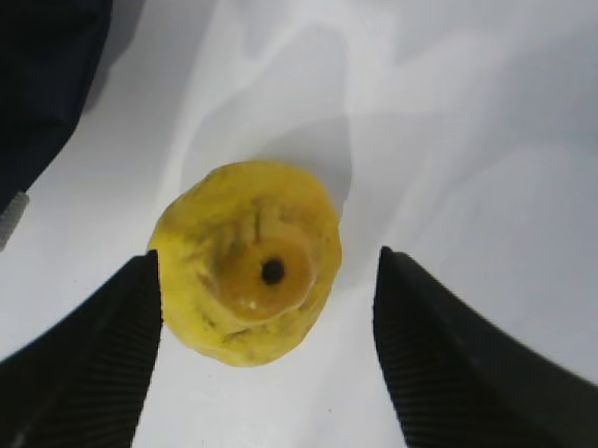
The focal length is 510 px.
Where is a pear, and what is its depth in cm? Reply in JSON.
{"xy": [247, 261], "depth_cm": 14.3}
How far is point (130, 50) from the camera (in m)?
0.22
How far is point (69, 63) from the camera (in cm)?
18.3
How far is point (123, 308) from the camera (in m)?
0.09
